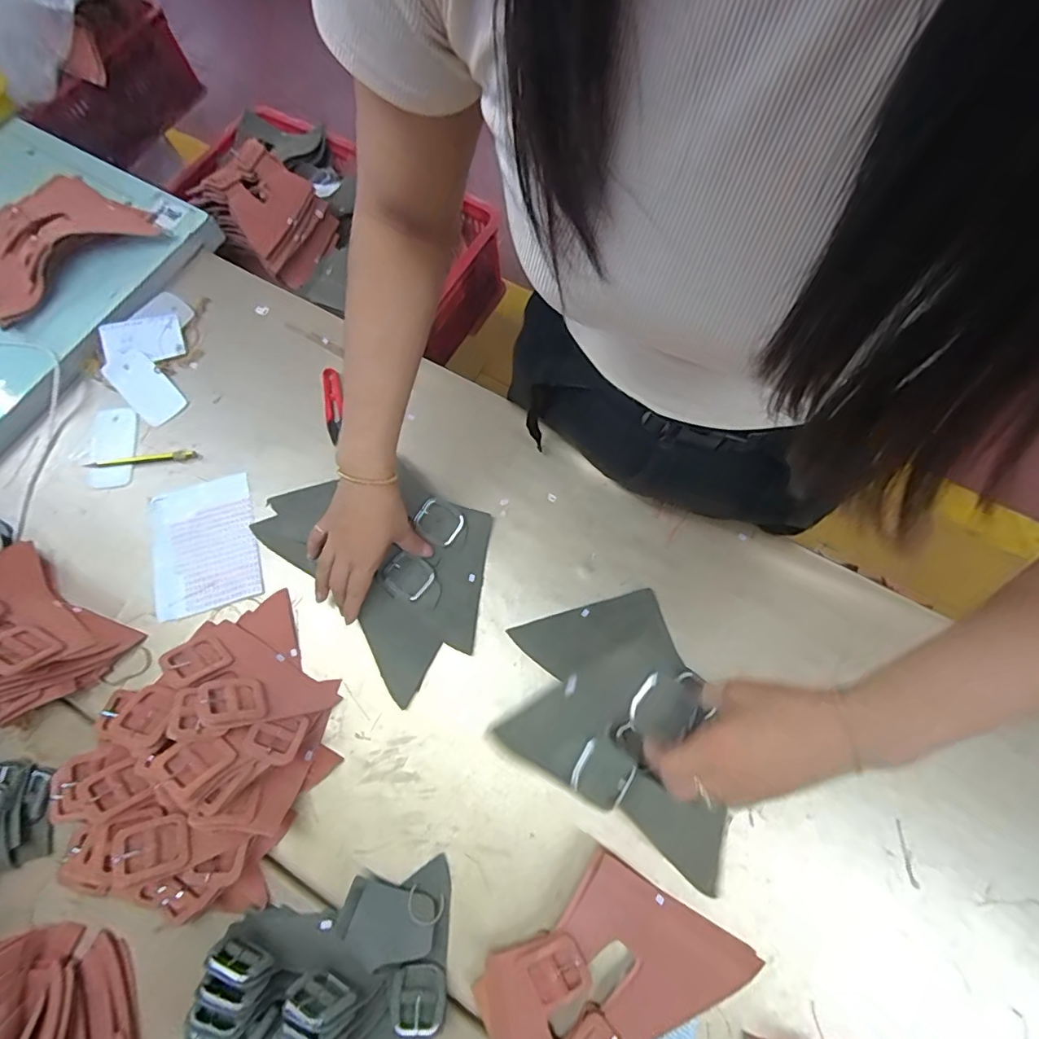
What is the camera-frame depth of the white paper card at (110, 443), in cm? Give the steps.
Edge pixels: (118, 408), (106, 489)
Physical size parallel to the image plane ≈ 9.8 cm
Size in the image = √((118 − 106)² + (489 − 408)²) = 82 px
Focal length ≈ 530 px
Depth = focal length × physical size / size in the image = 530 × 9.8 / 82 = 63.3 cm
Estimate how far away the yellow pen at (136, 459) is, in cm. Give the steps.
Edge pixels: (84, 464), (198, 454)
Physical size parallel to the image plane ≈ 13.4 cm
Size in the image = √((198 − 84)² + (464 − 454)²) = 114 px
Depth = focal length × physical size / size in the image = 530 × 13.4 / 114 = 62.3 cm
